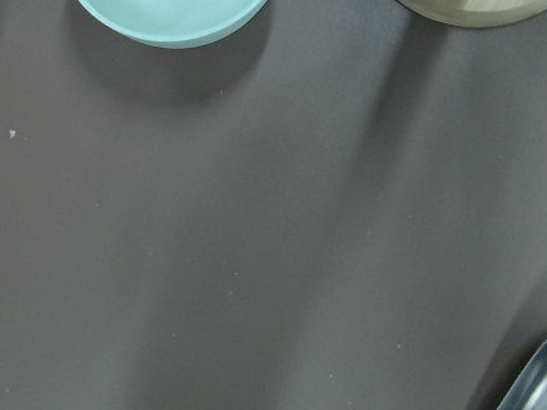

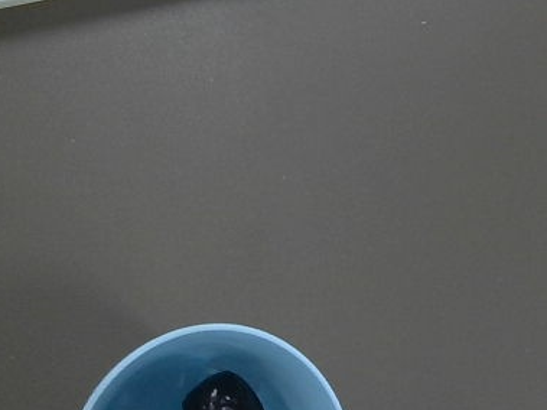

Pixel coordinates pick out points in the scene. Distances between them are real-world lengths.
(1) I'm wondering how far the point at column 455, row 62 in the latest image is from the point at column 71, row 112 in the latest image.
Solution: 18.6 centimetres.
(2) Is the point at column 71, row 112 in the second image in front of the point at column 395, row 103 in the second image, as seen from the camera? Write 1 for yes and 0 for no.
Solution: 1
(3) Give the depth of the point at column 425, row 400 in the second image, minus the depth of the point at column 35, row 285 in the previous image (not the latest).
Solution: -7.0 centimetres.
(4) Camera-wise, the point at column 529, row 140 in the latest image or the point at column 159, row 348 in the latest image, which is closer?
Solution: The point at column 159, row 348 in the latest image.
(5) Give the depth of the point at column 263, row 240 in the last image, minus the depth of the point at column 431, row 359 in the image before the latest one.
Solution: -6.3 centimetres.
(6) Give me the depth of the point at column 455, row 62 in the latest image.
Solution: 33.5 centimetres.
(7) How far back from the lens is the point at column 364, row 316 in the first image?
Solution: 34.6 centimetres.
